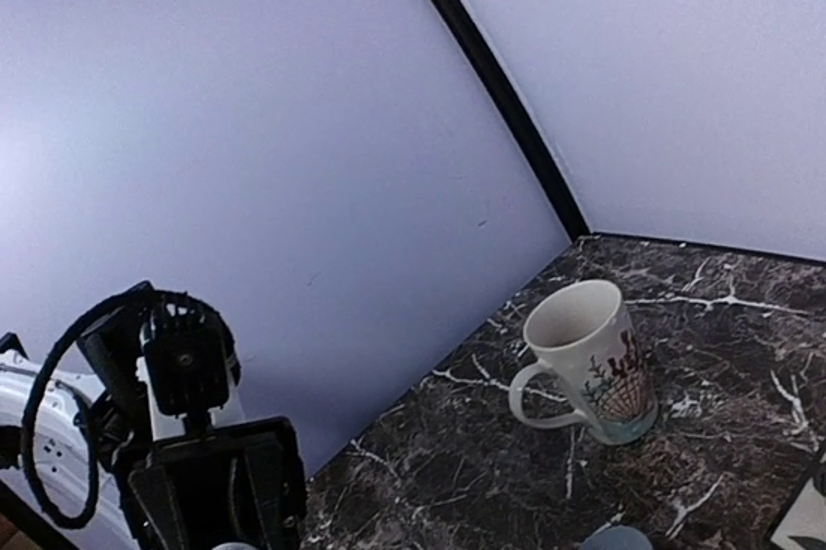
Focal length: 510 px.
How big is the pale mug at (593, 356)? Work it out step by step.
Actual size ≈ 13.1 cm
Endpoints: (579, 422), (610, 282)
Size in pixels = √((610 - 579)² + (422 - 282)²) = 143 px
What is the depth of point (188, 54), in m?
0.549
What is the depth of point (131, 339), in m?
0.258
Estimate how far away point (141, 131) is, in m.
0.547
